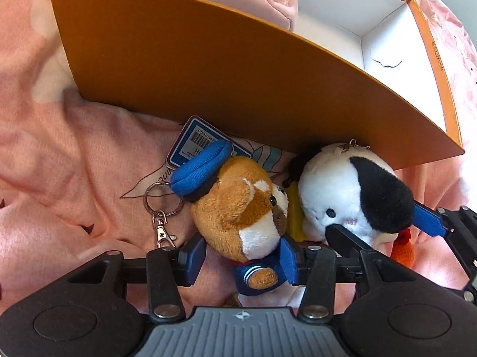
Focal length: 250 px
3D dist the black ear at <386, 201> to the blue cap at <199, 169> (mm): 108
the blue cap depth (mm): 130
